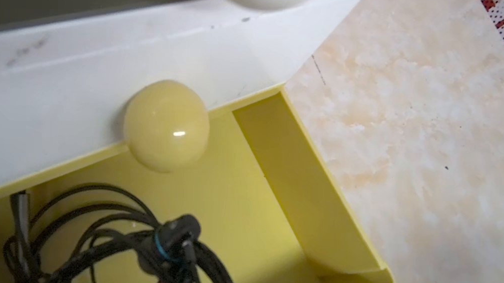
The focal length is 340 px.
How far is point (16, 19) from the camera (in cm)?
6.2
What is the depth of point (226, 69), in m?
0.123
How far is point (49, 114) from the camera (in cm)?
9.2
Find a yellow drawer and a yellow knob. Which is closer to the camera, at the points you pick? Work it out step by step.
Yellow drawer: pixel (260, 193), depth: about 23.3 cm
Yellow knob: pixel (167, 116), depth: about 10.3 cm
Depths: 10.3 < 23.3
Closer: yellow knob
